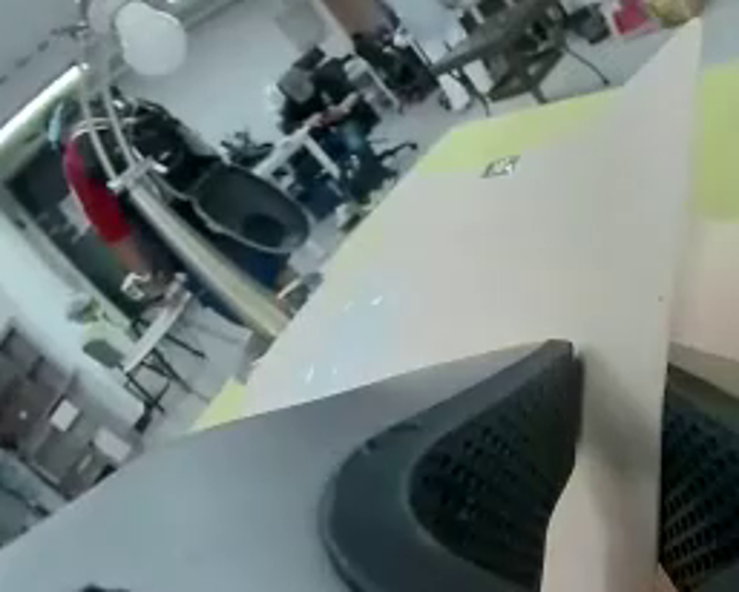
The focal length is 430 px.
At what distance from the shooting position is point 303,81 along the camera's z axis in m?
3.068

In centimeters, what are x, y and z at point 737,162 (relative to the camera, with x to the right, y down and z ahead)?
(24.8, -7.8, 21.9)

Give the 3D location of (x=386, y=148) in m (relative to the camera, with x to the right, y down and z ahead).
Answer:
(0.102, -1.328, 4.022)

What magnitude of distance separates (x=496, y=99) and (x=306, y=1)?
468.0 centimetres

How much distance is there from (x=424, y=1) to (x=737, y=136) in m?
3.237

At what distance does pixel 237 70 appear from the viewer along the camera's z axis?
5195 mm

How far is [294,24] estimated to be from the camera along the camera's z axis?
539.3cm

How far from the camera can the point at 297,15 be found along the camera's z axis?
540.9cm

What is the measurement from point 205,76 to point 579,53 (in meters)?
4.368

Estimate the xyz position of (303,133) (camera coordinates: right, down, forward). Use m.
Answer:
(-0.510, -1.082, 3.101)

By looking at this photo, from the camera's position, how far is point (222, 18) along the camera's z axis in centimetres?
511.2

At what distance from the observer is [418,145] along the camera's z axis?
3.702 meters

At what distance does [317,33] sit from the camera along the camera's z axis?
5503 millimetres

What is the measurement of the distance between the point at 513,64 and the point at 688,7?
1311 millimetres

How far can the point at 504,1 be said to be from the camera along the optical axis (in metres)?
3.339

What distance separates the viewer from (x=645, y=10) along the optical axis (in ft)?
6.236
